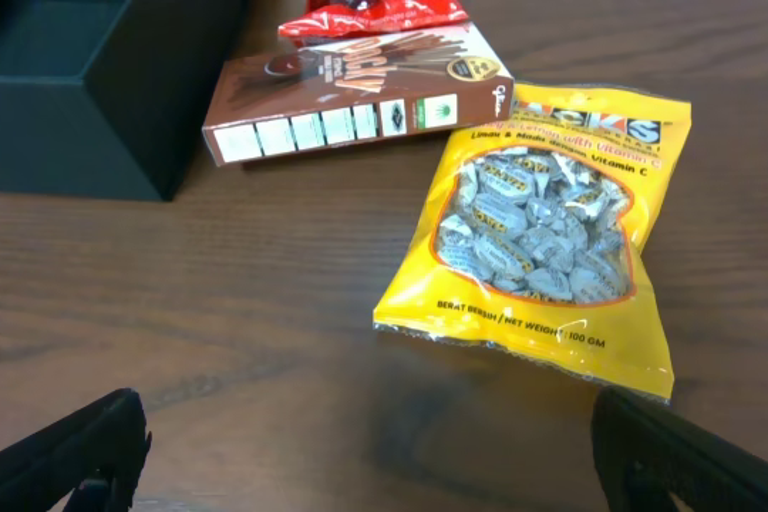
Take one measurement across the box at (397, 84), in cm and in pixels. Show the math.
Actual size ≈ 14.3 cm
Edge pixels: (208, 114), (505, 68)
Size in pixels = √((505 - 208)² + (114 - 68)²) = 301 px
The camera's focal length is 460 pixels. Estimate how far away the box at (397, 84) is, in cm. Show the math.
Depth = focal length × actual size / size in pixels = 460 × 14.3 / 301 = 21.9 cm
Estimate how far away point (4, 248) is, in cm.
23.3
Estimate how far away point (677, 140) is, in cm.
21.8
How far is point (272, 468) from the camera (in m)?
0.173
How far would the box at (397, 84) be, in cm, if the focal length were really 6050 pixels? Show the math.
Depth = focal length × actual size / size in pixels = 6050 × 14.3 / 301 = 287.4 cm
